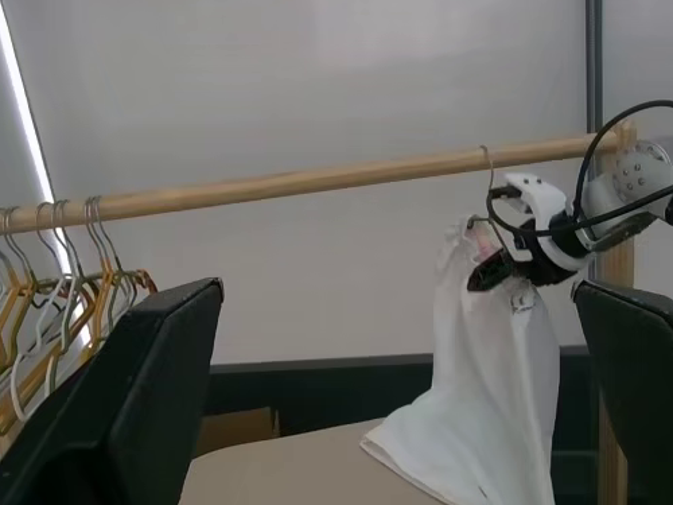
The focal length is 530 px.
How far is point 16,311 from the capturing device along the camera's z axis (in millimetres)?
577

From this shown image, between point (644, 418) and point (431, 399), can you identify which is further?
point (431, 399)

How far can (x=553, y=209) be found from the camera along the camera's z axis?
1.529ft

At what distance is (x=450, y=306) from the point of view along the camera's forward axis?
0.597m

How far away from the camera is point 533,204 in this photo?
468 millimetres

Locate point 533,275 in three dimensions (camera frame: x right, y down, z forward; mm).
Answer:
(184, 21, 492)

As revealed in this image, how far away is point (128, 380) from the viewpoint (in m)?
0.068

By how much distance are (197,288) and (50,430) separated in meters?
0.036

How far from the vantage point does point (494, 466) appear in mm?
529

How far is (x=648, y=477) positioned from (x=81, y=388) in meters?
0.083

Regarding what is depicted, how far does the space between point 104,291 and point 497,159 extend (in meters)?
0.449

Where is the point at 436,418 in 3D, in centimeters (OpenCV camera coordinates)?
(11.3, 18.8, 59.5)

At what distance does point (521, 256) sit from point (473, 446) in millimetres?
215

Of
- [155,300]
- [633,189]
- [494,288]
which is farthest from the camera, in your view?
[494,288]

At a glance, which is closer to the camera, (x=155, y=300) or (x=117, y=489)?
(x=117, y=489)

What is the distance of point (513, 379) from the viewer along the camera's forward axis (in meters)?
0.535

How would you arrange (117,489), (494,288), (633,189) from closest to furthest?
(117,489) < (633,189) < (494,288)

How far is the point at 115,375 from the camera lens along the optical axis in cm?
6.9

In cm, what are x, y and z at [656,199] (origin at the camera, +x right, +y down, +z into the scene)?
(23.5, -3.9, 38.5)

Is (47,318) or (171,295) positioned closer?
(171,295)

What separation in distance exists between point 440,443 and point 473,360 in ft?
0.323

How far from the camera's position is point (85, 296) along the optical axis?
0.597 m
